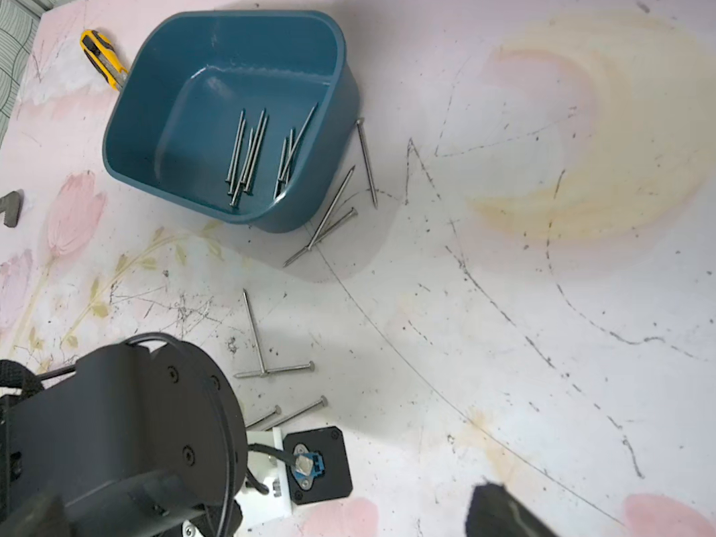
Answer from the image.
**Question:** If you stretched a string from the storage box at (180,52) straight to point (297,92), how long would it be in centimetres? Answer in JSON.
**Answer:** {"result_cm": 14.2}

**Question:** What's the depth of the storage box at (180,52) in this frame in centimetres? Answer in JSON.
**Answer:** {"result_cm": 43.3}

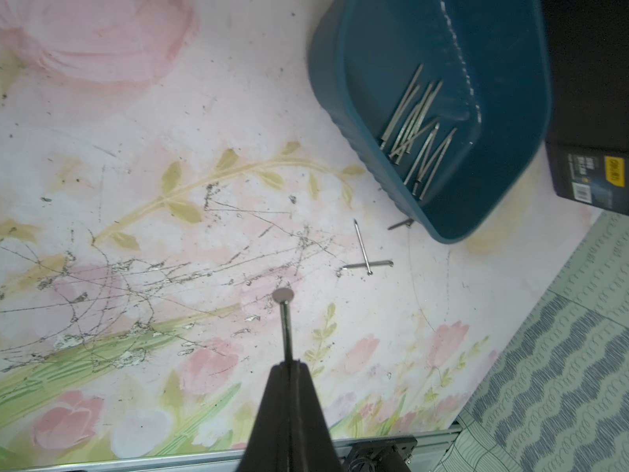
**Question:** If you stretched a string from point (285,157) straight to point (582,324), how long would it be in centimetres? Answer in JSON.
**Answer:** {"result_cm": 77.3}

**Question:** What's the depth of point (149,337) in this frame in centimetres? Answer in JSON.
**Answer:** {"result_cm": 23.4}

